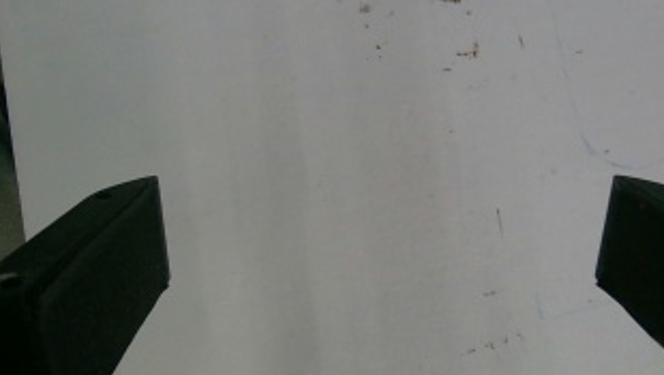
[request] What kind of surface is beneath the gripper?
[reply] A pale, marked flat surface
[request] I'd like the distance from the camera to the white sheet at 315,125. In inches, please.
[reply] About 9.7 inches from the camera.
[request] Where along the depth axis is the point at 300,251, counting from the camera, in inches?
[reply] It's about 9.5 inches away.
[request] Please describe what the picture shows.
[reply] The picture shows two dark gripper fingers on either side of a pale surface that bears scattered brown specks, dark scuffs and faint blue lines.
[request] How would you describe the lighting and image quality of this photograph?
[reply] The image is dimly lit and somewhat soft and grainy.
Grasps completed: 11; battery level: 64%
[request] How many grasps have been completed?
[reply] A total of 11 grasps have been completed.
